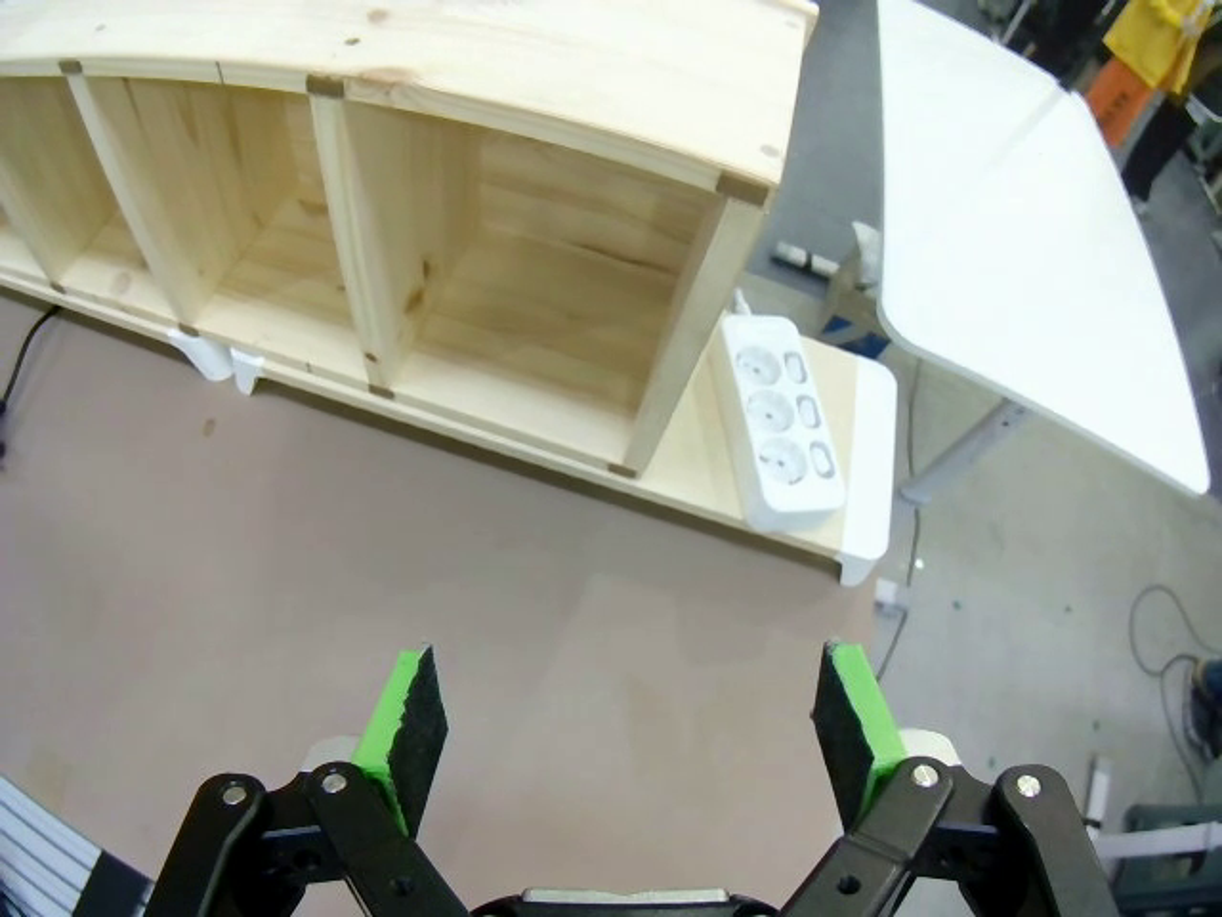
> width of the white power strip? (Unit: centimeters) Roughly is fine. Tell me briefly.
It measures about 8 cm.
